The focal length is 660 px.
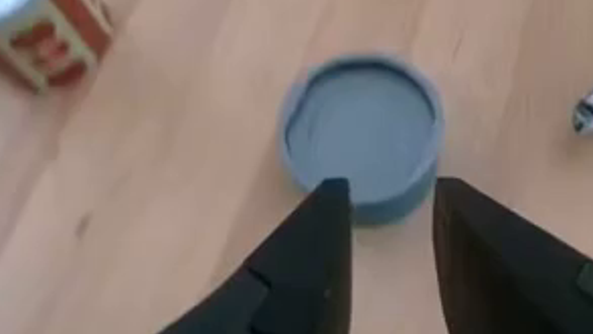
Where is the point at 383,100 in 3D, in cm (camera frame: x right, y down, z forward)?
(3.5, -2.7, 26.2)

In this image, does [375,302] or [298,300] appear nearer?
[298,300]

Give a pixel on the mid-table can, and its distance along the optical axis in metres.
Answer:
(365,130), 0.259 metres

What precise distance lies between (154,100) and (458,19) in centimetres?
14.8

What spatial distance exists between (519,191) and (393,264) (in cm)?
6.0

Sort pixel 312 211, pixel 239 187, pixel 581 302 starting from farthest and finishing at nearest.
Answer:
pixel 239 187
pixel 312 211
pixel 581 302

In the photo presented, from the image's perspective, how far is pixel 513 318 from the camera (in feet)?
0.245

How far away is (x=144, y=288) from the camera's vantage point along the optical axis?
278mm

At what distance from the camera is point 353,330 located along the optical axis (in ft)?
0.847

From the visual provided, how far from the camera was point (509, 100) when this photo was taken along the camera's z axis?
282 mm

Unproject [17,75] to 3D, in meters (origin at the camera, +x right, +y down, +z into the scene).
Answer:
(-0.128, -0.043, 0.306)

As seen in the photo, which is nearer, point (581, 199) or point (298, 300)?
point (298, 300)

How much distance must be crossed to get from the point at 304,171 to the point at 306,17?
0.313ft

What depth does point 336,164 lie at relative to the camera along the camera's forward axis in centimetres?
25.6

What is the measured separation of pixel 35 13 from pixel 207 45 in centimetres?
7.8

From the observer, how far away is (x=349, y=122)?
10.30 inches

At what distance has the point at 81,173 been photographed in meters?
0.302

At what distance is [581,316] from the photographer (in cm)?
6.2
